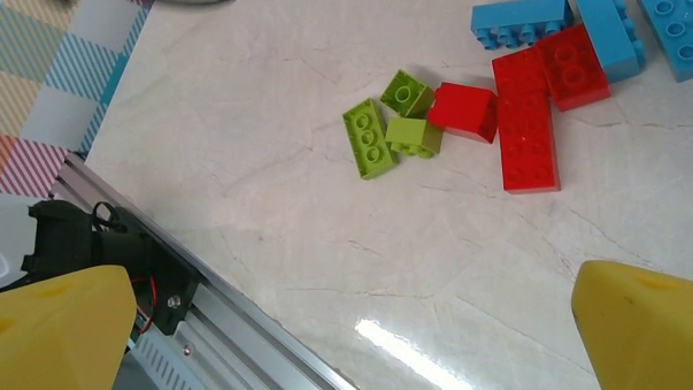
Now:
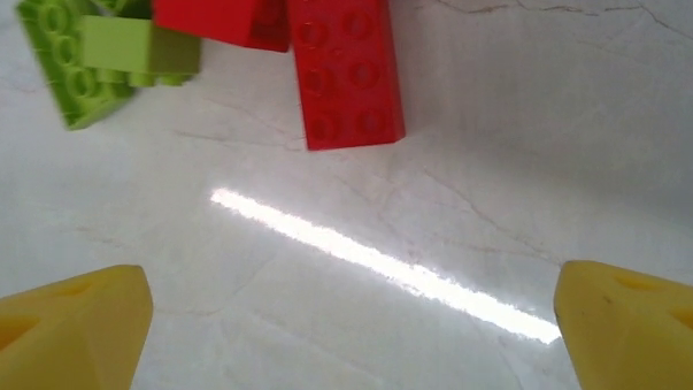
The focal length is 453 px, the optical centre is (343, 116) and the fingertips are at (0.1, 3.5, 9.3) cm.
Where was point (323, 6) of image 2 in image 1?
[518, 117]
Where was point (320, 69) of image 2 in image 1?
[514, 148]
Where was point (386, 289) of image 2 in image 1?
[546, 284]
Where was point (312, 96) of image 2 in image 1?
[509, 161]
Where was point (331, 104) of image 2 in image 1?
[520, 165]
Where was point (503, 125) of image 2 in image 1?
[620, 186]
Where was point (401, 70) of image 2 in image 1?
[559, 155]
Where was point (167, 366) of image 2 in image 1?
[394, 333]
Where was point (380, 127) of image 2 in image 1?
[548, 179]
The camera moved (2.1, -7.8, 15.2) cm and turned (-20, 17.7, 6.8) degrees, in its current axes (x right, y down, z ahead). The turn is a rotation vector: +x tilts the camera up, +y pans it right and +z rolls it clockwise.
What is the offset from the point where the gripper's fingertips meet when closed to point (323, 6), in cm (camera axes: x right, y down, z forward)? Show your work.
Match in image 1: (518, 117)
Lens distortion: small
With the camera's turn undone = (518, 117) rotated by (20, -17.7, -6.8) degrees = (365, -56)
Disparity in y = -56 - 6 = -62 px
Pixels from centre = -56 - 116 = -172 px
Depth = (focal length * move down - pixels from centre * move ahead) / disparity = (453 * (-7.8) - (-172) * 15.2) / (-62) = (-3533.4 - (-2614.4)) / (-62) = -919 / (-62) = 14.8 cm
Right of the camera = (x - centre x) * depth / focal length = (323 - 343) * 14.8 / 453 = -0.7 cm
Down from the camera = (y - centre y) * depth / focal length = (6 - 116) * 14.8 / 453 = -3.6 cm
From the fingertips = (right, down, depth) - fingertips = (-0.7, -3.6, 14.8) - (0.1, 3.5, 9.3) = (-0.8, -7.1, 5.5) cm
Between the fingers? no
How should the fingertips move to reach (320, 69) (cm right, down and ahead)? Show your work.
Match in image 1: (514, 148)
Lens distortion: small
With the camera's turn undone = (514, 148) rotated by (20, -17.7, -6.8) degrees = (363, -23)
Disparity in y = -23 - 69 = -92 px
Pixels from centre = -23 - 116 = -139 px
Depth = (focal length * move down - pixels from centre * move ahead) / disparity = (453 * (-7.8) - (-139) * 15.2) / (-92) = (-3533.4 - (-2112.8)) / (-92) = -1420.6 / (-92) = 15.4 cm
Right of the camera = (x - centre x) * depth / focal length = (320 - 343) * 15.4 / 453 = -0.8 cm
Down from the camera = (y - centre y) * depth / focal length = (69 - 116) * 15.4 / 453 = -1.6 cm
From the fingertips = (right, down, depth) - fingertips = (-0.8, -1.6, 15.4) - (0.1, 3.5, 9.3) = (-0.9, -5.1, 6.1) cm
Between the fingers? no
